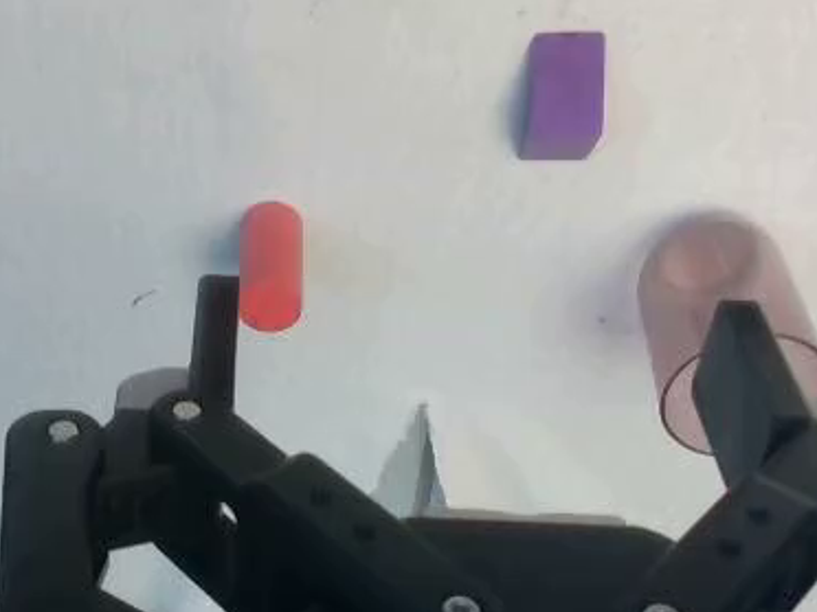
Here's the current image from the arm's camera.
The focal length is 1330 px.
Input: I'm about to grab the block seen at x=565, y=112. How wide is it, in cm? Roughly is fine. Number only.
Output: 3
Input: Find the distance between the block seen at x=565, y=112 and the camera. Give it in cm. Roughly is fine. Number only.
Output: 54
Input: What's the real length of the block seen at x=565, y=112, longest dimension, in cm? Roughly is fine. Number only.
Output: 5
